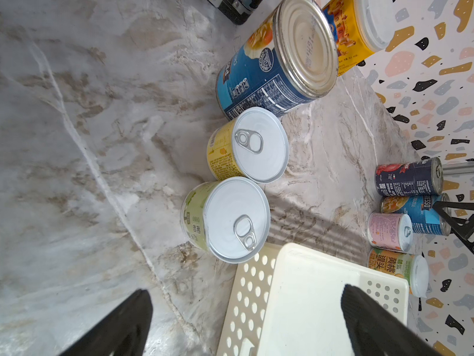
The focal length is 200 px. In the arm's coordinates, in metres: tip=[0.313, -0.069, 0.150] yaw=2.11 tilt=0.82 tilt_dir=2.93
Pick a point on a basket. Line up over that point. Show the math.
Basket: at (304, 293)
Spot straight below the gripper: (168, 248)
Gap right in the image ≈ 0.211 m
Gap up in the image ≈ -0.088 m
Image right, in the arm's axes = (cos(yaw), sin(yaw)) = (cos(2.11), sin(2.11)) = (-0.513, 0.858)
Image up, in the arm's axes = (-sin(yaw), cos(yaw)) = (-0.858, -0.513)
Move = gap right × image right + gap up × image up = 0.211 × (-0.513, 0.858) + (-0.088) × (-0.858, -0.513) = (-0.033, 0.226) m
Target = tip + move = (0.313, -0.069) + (-0.033, 0.226) = (0.280, 0.157) m
Distance to move = √((-0.033)² + 0.226²) = 0.228 m
Lined up to begin with (within 0.02 m)? 0.228 ≥ 0.02, so no
